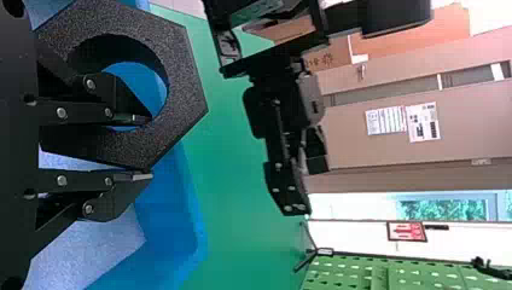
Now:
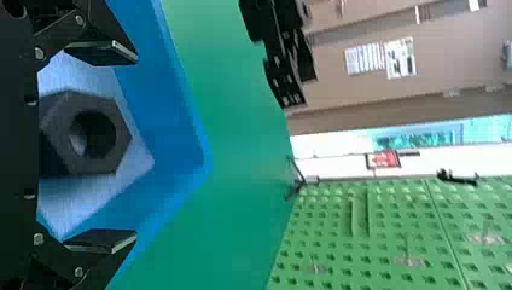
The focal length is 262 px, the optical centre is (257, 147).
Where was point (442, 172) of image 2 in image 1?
[478, 261]
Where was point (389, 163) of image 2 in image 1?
[414, 236]
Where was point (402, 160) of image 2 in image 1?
[428, 233]
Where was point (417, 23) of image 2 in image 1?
[439, 89]
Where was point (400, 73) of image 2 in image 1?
[423, 136]
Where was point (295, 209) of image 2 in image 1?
[306, 284]
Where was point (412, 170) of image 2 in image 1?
[440, 248]
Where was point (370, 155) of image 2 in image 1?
[391, 224]
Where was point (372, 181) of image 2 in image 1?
[394, 259]
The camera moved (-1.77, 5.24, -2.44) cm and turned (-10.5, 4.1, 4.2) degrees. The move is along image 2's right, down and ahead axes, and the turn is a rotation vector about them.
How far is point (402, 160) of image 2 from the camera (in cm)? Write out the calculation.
Same point in image 1: (428, 233)
Lens distortion: small
Without the rotation = (428, 233) rotated by (10.5, -4.1, -4.2) degrees = (400, 169)
Disparity in y = 169 - 160 = 9 px, too small to triangulate
Depth by eye ~ 139.0 cm
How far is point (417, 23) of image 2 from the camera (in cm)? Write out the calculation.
Same point in image 1: (439, 89)
Lens distortion: small
Without the rotation = (439, 89) rotated by (10.5, -4.1, -4.2) degrees = (416, 27)
Disparity in y = 27 - 23 = 4 px, too small to triangulate
Depth by eye ~ 202.8 cm
